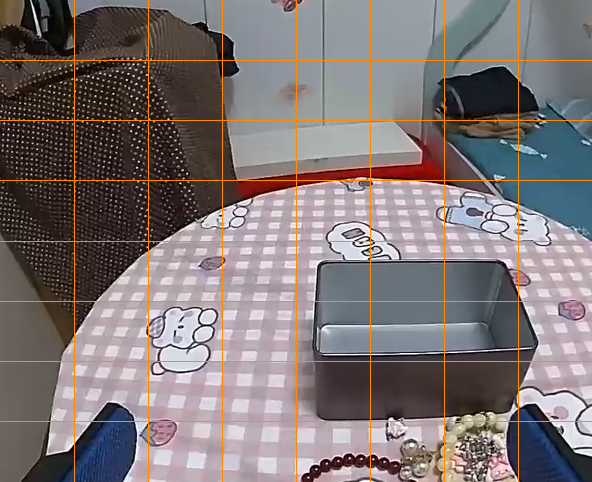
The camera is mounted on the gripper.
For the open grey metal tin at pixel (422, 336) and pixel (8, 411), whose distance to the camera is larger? Pixel (8, 411).
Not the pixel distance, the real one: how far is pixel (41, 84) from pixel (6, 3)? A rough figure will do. 391mm.
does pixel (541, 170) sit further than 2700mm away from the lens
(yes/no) No.
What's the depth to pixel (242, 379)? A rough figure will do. 337mm.
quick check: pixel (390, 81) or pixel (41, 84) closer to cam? Pixel (41, 84).
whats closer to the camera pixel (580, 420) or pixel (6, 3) Pixel (580, 420).
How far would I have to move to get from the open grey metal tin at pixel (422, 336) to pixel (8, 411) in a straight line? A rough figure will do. 938mm.
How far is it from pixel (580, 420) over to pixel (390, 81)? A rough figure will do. 1498mm.
